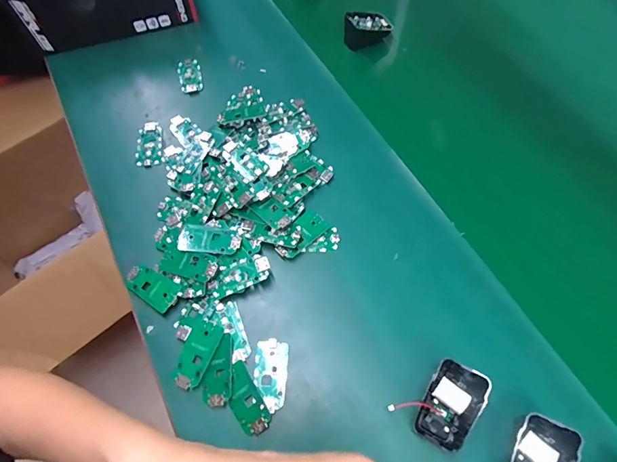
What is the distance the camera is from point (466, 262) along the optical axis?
41.6 cm

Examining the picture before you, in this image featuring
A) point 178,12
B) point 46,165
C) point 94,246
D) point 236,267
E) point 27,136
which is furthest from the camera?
point 46,165

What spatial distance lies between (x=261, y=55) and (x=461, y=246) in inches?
15.69

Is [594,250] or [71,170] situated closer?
[594,250]

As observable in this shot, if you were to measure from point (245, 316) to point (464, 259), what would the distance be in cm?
24.2

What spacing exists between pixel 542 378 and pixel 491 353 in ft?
0.153

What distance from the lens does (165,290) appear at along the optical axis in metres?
0.397

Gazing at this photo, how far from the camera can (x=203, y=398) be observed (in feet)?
1.173

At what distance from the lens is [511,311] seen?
392mm

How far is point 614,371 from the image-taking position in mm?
507

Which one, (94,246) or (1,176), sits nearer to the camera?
(94,246)

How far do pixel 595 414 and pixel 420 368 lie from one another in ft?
0.501

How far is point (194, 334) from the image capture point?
0.379 m

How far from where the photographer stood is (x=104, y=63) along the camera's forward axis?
57.1cm

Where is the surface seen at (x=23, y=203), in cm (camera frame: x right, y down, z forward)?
(-89.0, -8.6, 120.7)

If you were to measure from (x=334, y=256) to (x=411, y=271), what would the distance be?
8.5 cm

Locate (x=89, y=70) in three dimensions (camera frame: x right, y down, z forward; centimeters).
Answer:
(-32.2, -23.7, 56.9)

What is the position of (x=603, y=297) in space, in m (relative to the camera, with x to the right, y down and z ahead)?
(0.402, 0.091, 0.528)

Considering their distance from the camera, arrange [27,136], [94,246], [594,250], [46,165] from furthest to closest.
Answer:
[46,165] → [27,136] → [94,246] → [594,250]

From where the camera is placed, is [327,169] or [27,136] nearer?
[327,169]

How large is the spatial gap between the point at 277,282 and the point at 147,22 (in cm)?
46.3

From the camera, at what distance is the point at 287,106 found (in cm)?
50.9

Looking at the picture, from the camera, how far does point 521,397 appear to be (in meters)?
0.358
